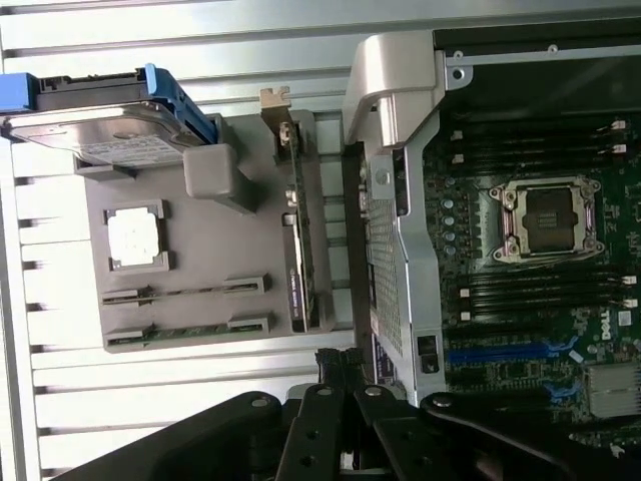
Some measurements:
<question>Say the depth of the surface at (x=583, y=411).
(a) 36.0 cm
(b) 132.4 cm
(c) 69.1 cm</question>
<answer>a</answer>
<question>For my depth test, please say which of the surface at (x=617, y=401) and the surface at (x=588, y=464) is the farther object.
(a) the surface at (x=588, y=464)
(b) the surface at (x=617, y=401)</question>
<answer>b</answer>
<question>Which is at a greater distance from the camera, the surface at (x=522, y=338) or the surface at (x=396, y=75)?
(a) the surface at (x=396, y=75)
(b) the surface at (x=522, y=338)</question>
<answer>b</answer>
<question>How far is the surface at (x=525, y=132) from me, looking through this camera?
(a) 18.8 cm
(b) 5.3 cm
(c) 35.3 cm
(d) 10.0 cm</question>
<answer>c</answer>
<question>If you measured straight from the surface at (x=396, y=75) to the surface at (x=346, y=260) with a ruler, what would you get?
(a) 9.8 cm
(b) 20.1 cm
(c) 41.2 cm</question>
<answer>b</answer>
